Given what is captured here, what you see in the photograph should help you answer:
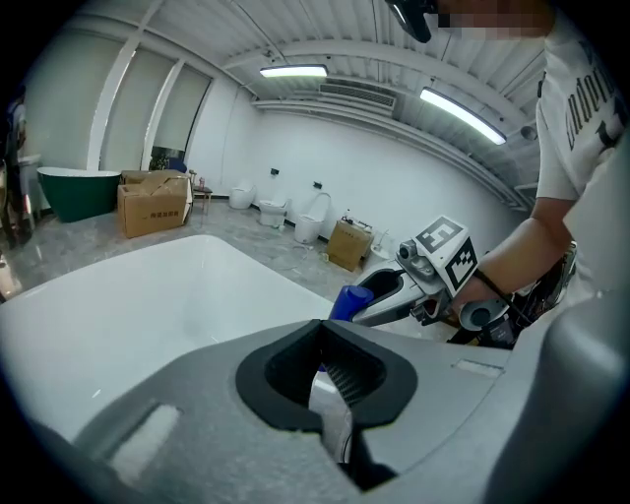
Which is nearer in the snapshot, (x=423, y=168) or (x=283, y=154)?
(x=423, y=168)

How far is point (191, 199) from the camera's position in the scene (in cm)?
153.1

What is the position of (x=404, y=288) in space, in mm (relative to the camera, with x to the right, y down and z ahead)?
(118, 51, 181)

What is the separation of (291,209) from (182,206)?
223.6 cm

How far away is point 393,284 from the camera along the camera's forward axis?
0.749 ft

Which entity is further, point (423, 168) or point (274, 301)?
point (423, 168)

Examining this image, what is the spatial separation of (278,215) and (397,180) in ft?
8.060

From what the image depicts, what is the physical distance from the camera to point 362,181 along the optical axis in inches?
108.32

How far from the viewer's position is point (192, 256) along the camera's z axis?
22.08 inches

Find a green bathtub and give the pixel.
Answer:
(74,192)

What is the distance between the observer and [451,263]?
0.455 feet

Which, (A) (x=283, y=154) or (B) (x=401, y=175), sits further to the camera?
(A) (x=283, y=154)

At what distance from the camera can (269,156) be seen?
317.4 centimetres

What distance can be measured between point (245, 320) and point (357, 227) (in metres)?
2.243

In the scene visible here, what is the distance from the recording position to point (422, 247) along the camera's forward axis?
0.581ft

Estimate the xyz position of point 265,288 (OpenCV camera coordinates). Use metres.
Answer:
(-0.217, 0.160, 0.604)

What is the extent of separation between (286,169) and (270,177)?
478 millimetres

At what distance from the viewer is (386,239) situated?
2.557 m
